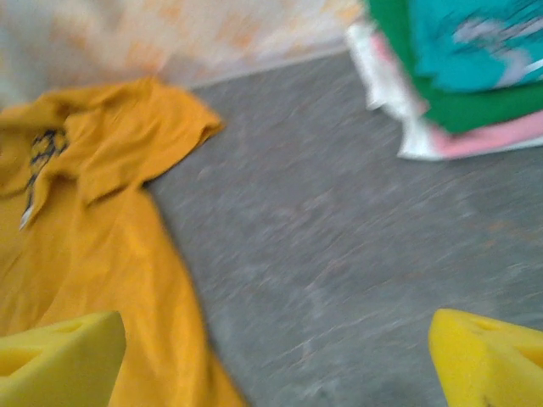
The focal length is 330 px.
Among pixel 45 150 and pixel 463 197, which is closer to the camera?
pixel 463 197

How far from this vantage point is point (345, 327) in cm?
25.3

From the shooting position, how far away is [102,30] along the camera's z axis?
1.419 ft

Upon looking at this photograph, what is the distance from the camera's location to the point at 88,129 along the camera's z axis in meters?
0.42

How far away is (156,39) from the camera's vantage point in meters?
0.44

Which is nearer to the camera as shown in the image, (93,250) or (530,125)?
(530,125)

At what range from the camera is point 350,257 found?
27.9 centimetres

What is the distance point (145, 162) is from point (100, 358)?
33.6cm

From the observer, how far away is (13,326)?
0.33 m

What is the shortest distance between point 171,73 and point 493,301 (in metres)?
0.47

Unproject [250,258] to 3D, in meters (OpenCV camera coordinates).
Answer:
(-0.022, 0.053, 0.305)

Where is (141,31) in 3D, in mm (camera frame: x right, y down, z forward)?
(-177, -223, 434)

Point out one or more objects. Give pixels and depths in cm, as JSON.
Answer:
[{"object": "orange shirt", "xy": [93, 220], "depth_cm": 35.6}]

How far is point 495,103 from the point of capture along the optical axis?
266 mm

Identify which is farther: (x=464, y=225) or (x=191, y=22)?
(x=191, y=22)

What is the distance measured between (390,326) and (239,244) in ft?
0.48

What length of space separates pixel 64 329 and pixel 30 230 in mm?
390

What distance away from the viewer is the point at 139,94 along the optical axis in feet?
1.49
